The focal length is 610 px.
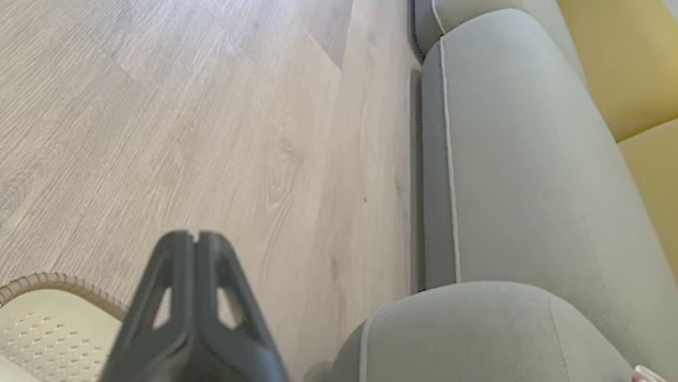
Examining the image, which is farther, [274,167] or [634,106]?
[634,106]

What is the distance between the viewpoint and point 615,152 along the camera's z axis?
1.683 meters

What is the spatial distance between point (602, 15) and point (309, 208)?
1.976 m

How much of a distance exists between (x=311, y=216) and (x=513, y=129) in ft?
1.828

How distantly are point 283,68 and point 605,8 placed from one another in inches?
73.16

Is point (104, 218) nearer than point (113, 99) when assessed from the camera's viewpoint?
Yes

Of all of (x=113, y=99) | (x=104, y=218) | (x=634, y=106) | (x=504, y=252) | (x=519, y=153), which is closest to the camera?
(x=104, y=218)

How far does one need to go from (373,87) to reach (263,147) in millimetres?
643

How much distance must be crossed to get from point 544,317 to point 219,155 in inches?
18.97

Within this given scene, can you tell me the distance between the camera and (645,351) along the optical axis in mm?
1006

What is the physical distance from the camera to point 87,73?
732mm

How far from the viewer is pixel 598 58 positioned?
2.389m

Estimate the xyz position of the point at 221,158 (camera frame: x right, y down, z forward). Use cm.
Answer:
(-18.0, -5.0, 90.6)

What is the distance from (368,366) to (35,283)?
0.458 metres

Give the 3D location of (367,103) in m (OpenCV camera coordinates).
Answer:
(0.062, -0.215, 1.505)

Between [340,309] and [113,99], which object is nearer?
[113,99]

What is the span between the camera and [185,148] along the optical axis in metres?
0.843

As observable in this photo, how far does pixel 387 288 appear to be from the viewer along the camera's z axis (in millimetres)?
1165

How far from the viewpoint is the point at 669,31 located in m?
2.315

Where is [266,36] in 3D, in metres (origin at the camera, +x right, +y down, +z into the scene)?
(-0.149, -0.315, 1.214)

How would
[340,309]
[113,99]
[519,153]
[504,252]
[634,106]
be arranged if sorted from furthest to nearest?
[634,106]
[519,153]
[504,252]
[340,309]
[113,99]

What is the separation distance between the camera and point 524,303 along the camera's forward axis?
731mm

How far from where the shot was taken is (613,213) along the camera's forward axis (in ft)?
4.009
